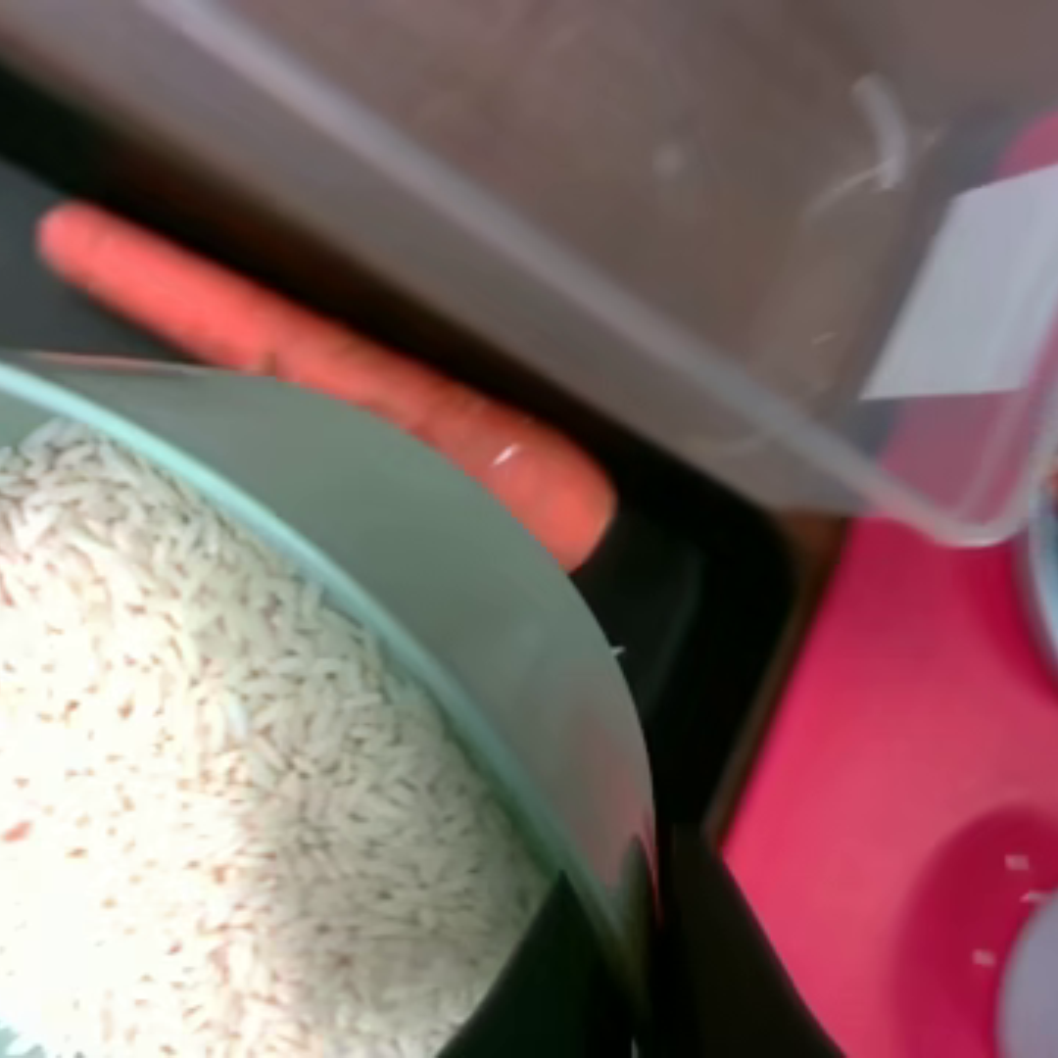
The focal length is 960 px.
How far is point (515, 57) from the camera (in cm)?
27.4
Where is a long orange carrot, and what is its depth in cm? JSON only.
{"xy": [224, 318], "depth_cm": 22.2}
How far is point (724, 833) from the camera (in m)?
0.29
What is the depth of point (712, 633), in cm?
29.1
